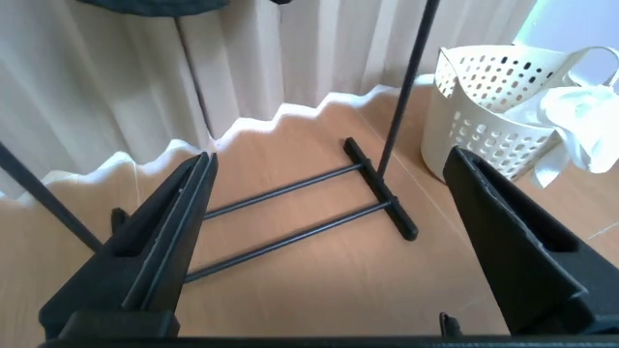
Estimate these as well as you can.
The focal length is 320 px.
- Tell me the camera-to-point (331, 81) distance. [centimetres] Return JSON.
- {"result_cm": 120.6}
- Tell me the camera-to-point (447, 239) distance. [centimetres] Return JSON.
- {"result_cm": 90.0}
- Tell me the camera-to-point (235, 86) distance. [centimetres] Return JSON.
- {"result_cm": 102.4}
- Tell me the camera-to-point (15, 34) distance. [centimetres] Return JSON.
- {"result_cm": 67.5}
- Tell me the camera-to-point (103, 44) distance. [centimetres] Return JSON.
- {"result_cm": 74.8}
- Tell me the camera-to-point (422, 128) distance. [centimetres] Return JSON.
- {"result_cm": 119.5}
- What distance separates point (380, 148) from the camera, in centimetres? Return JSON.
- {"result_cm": 112.2}
